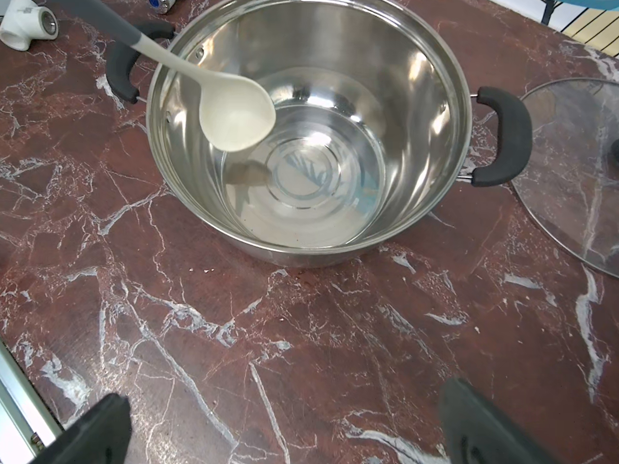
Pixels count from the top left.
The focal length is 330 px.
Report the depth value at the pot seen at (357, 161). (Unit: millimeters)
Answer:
370 mm from the camera.
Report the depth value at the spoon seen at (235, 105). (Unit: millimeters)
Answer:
326 mm from the camera.
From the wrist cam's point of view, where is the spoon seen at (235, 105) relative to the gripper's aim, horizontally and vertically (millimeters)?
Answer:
Shift it 51 mm to the left and 30 mm up.
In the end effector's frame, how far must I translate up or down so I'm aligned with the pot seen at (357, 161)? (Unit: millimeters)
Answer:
The TCP, moving up or down in the gripper frame to center on the pot seen at (357, 161), needs to go 32 mm down.
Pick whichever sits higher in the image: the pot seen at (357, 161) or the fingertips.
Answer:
In the image, the pot seen at (357, 161) appears higher than the fingertips.
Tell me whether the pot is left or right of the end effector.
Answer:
Right for the pot.
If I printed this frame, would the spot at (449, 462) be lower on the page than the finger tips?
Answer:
Yes.
